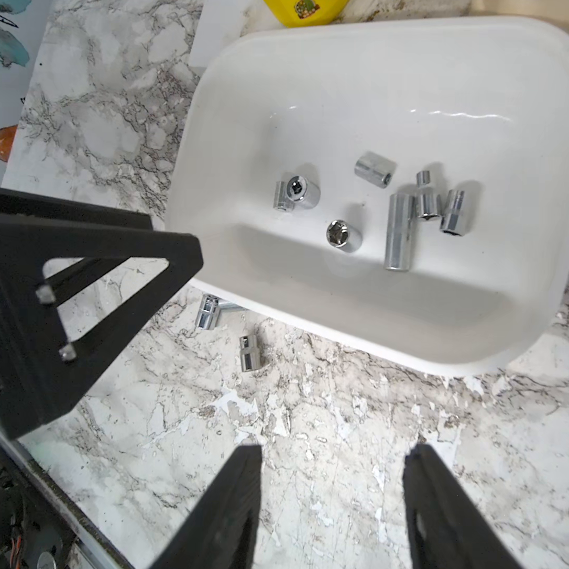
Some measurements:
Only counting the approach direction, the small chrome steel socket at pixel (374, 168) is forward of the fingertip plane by 19.5 cm.
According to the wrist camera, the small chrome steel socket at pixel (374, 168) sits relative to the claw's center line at 3.4 cm up.
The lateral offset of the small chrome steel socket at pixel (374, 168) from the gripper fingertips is 3.6 cm to the right.
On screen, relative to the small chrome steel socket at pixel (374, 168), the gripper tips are lower.
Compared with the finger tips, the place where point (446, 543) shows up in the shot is lower.
